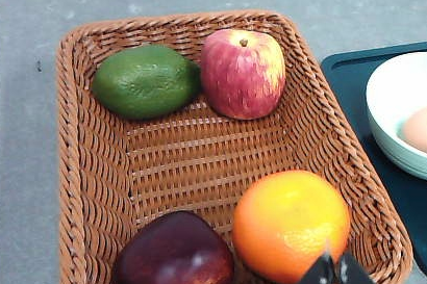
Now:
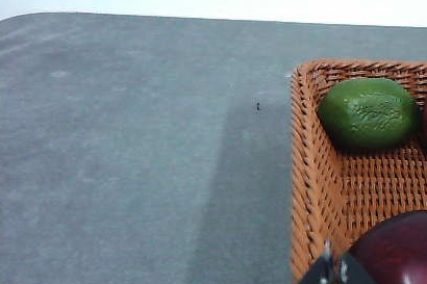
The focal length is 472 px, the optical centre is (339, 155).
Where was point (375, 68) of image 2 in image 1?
[150, 26]
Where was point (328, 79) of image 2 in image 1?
[102, 44]
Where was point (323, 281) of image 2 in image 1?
on the gripper
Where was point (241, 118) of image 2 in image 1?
[20, 86]
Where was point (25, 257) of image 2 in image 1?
out of view
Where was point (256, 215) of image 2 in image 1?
[48, 206]
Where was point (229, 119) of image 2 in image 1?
[7, 89]
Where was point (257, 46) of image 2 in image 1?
out of view
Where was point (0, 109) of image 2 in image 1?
out of view
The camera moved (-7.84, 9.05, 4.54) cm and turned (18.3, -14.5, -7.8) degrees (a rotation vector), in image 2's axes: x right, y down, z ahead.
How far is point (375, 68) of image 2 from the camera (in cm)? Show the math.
Same point in image 1: (150, 26)
Lens distortion: small
Corrected for the turn = (150, 26) rotated by (-18.3, 14.5, 7.8) degrees = (291, 169)
Disparity in y = 169 - 68 = 101 px
Pixels from centre = 169 - 155 = 14 px
Depth = (focal length * move down - pixels from centre * move ahead) / disparity = (472 * 9.05 - 14 * 4.54) / 101 = (4271.6 - 63.56) / 101 = 4208.04 / 101 = 41.7 cm
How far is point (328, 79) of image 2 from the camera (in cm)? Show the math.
Same point in image 1: (102, 44)
Lens distortion: small
Corrected for the turn = (102, 44) rotated by (-18.3, 14.5, 7.8) degrees = (247, 180)
Disparity in y = 180 - 79 = 101 px
Pixels from centre = 180 - 155 = 25 px
Depth = (focal length * move down - pixels from centre * move ahead) / disparity = (472 * 9.05 - 25 * 4.54) / 101 = (4271.6 - 113.5) / 101 = 4158.1 / 101 = 41.2 cm
